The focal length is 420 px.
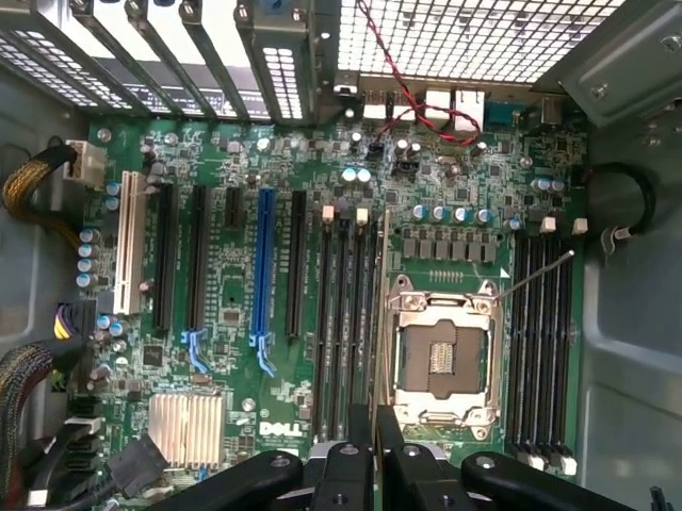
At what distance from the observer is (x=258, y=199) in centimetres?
26.8

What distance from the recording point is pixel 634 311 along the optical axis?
0.762 ft

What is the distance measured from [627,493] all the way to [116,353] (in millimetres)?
307

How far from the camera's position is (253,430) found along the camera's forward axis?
0.871ft

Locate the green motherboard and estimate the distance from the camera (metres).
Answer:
[234, 286], 0.267 metres

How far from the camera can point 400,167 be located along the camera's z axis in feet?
0.862

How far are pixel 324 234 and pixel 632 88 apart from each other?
6.88 inches

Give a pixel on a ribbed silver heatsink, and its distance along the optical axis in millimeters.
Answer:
(187, 427), 258 millimeters

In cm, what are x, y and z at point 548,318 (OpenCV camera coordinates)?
(13.4, 3.8, 26.8)

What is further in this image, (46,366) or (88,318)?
(88,318)

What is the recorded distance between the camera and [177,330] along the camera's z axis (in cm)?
26.5

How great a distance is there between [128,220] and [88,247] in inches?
1.20

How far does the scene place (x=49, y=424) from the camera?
0.820 ft

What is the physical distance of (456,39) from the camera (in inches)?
7.63

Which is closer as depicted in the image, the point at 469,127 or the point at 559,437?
the point at 469,127

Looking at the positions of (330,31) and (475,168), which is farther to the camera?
(475,168)

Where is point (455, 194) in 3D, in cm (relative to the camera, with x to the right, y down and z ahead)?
(7.5, -4.3, 27.3)

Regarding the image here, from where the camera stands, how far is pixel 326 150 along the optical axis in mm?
271

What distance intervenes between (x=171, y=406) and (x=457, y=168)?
0.758 feet
